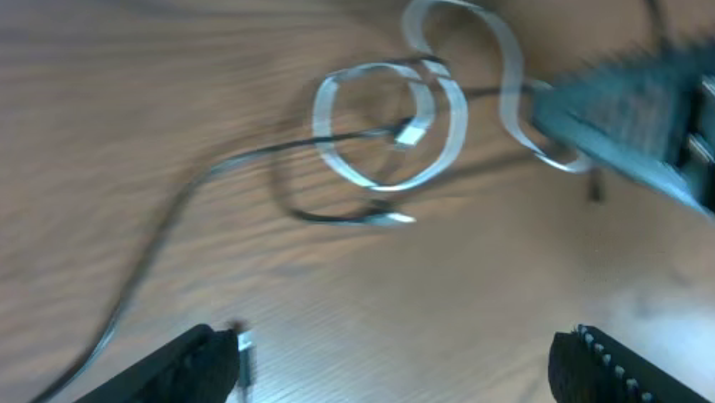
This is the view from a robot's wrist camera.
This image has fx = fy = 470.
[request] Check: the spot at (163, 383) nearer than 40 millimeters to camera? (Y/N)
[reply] N
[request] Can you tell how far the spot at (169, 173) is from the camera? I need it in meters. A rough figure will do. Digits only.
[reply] 0.35
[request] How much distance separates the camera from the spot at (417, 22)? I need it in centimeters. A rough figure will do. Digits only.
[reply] 45
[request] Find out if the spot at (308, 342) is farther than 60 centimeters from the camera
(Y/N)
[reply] N
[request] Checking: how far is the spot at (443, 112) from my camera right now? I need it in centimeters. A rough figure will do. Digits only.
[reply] 45
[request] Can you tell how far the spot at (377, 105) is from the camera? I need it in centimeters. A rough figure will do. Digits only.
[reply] 42
